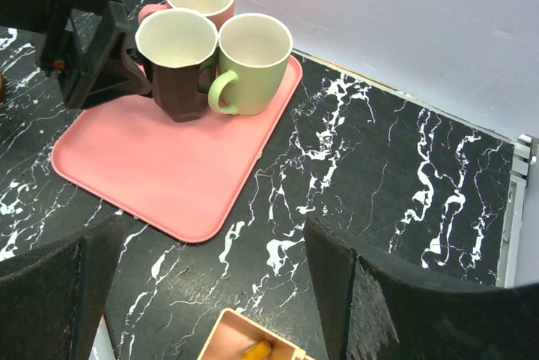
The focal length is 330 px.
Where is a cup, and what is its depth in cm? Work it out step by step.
Pixel: (255, 37)
Opposite edges: (219, 59), (284, 71)
Apparent span = √((284 - 219)² + (71 - 59)²) = 66 px
True span ≈ 7.2 cm
Depth = focal length × true span / apparent span = 330 × 7.2 / 66 = 36.0 cm
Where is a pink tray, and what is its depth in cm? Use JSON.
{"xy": [165, 168], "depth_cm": 39.1}
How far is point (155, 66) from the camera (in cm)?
31.8
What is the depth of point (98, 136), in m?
0.40
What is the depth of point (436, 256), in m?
0.37
